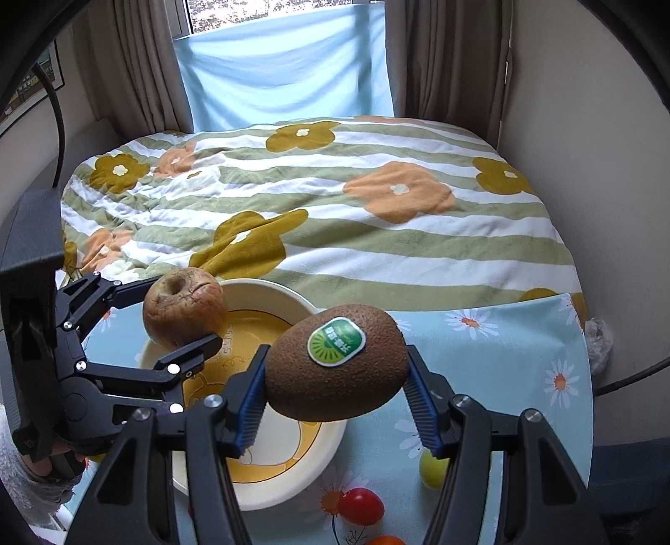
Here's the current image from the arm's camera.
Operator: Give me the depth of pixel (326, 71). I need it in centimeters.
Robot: 94.8 cm
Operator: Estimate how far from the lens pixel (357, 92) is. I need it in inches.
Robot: 41.3 in
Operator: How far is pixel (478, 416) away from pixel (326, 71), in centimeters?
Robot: 142.3 cm
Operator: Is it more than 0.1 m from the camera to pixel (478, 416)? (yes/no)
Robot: no
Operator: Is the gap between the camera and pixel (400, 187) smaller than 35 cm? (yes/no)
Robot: no
